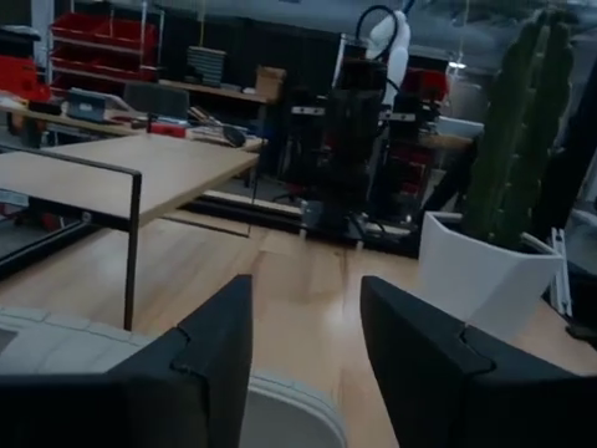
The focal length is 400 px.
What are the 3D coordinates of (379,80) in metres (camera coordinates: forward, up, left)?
(0.600, 0.210, -0.118)

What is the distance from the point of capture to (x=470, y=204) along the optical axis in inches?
18.17

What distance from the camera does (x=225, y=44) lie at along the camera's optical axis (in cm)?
453.4

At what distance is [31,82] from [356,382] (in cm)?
311.8

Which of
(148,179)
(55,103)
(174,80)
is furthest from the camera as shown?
(174,80)

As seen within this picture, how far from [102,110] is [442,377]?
2500mm

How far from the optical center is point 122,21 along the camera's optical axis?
4378mm

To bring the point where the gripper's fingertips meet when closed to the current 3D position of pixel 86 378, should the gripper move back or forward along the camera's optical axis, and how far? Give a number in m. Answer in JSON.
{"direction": "back", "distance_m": 0.075}

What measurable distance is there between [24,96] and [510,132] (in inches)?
120.24

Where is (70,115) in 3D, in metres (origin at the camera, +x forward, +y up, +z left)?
(2.182, 0.614, 1.287)

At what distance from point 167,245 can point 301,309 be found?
0.787 feet

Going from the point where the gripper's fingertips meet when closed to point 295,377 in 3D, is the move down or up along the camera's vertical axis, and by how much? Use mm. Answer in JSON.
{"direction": "down", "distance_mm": 124}

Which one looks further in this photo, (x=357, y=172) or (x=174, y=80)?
(x=174, y=80)

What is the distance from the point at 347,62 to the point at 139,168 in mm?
342

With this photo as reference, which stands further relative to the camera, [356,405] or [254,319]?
[254,319]

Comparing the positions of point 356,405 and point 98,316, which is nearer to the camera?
point 356,405

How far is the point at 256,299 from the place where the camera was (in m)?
0.503

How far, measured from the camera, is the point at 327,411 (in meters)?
0.242

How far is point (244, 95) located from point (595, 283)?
4.339 meters

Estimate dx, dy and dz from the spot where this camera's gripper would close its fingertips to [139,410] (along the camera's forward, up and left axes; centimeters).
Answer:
(-7.3, 0.2, 1.8)

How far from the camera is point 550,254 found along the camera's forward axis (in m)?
0.443

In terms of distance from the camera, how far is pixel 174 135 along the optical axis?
2.142 m

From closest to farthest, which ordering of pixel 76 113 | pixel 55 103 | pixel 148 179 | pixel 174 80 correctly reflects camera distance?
pixel 148 179 < pixel 76 113 < pixel 55 103 < pixel 174 80

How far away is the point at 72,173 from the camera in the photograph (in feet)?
1.172

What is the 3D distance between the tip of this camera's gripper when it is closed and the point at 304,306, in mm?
409

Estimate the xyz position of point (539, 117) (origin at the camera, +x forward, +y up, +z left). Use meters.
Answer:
(0.404, 0.103, -0.232)

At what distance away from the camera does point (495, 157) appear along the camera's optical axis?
1.427 feet
